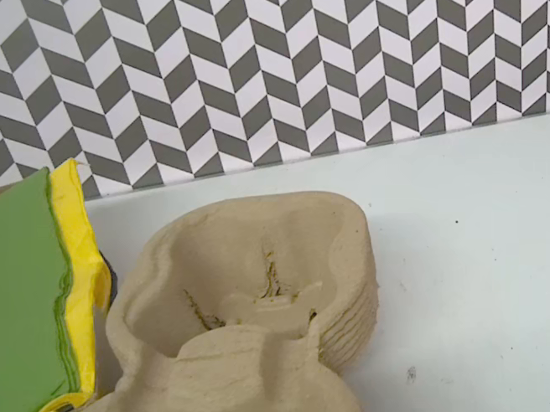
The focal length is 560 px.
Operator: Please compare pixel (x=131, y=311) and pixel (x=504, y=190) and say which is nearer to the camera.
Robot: pixel (x=131, y=311)
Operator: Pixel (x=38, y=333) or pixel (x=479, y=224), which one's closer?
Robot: pixel (x=38, y=333)
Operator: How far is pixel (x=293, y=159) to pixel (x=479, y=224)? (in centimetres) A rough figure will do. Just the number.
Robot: 19
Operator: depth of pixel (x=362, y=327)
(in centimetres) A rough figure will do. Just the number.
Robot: 24
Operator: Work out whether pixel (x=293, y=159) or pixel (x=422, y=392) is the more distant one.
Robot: pixel (x=293, y=159)
